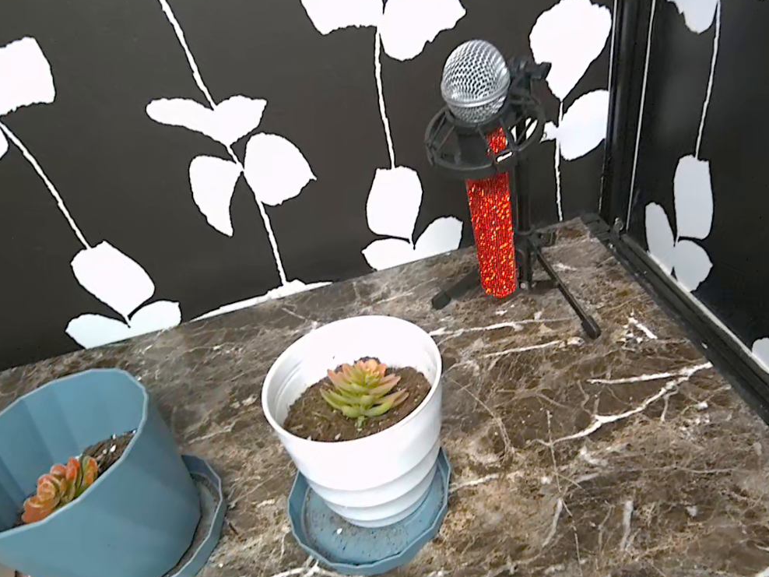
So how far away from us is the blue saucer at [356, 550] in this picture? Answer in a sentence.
I'd say 41.2 cm.
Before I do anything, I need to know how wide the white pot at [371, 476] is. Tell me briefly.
Around 12.5 cm across.
